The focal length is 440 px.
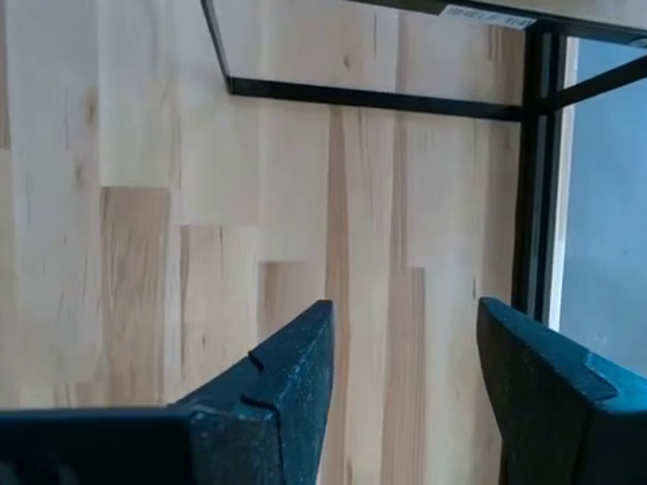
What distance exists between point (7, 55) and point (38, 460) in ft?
0.950

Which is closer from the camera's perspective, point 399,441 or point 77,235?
point 77,235

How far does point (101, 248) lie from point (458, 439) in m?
0.280

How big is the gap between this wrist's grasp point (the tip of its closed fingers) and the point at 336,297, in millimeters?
192

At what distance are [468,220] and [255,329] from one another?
16.6 centimetres

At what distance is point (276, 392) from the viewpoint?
2.47 inches

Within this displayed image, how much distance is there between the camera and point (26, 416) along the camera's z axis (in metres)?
0.038

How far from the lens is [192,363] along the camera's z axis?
28.8cm

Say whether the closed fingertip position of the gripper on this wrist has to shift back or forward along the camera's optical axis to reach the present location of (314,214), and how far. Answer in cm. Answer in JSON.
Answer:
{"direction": "forward", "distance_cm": 18.3}

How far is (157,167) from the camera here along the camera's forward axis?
0.898 feet

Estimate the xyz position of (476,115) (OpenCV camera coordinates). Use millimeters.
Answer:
(108, -90, 301)

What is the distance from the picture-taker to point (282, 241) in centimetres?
28.9

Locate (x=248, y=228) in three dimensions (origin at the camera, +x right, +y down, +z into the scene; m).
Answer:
(-0.047, -0.009, 0.285)

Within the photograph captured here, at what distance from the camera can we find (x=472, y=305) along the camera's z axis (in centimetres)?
31.5

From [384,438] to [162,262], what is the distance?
0.643 ft

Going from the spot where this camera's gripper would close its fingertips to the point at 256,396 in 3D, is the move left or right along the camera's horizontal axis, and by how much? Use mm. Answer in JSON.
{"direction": "left", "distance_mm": 31}

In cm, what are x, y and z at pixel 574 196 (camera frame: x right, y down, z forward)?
(77.9, -14.4, 128.5)

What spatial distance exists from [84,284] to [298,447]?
246 mm

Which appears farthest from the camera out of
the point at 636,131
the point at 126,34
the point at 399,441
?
the point at 636,131

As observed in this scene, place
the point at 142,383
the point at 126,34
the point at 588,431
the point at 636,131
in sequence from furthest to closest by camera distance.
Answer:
the point at 636,131
the point at 142,383
the point at 126,34
the point at 588,431

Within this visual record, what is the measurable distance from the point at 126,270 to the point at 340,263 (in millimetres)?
131

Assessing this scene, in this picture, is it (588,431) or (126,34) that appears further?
(126,34)

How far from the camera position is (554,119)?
292 mm

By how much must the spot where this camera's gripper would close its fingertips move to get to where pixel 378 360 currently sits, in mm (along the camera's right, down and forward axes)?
(17, 64, 200)

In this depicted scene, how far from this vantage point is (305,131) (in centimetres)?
28.5

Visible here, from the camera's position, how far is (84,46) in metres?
0.262

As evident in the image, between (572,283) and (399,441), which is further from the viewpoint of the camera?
(572,283)
